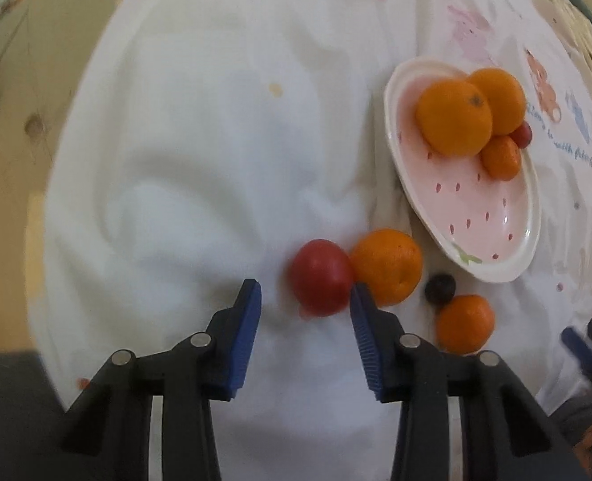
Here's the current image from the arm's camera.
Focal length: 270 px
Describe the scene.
A gripper with blue-tipped fingers is over a wrinkled white cloth, near a round red item. Two orange fruits and a small dark round item also lie on the cloth. A pink plate with a white rim holds more orange fruits and a small red item.
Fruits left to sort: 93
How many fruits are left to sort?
93 fruits
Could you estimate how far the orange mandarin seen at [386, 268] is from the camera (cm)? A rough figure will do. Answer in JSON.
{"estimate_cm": 14}
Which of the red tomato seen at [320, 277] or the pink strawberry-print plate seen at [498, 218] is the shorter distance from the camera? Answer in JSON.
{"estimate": "red tomato"}
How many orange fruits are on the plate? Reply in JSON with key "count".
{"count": 3}
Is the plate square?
No, the plate is round.
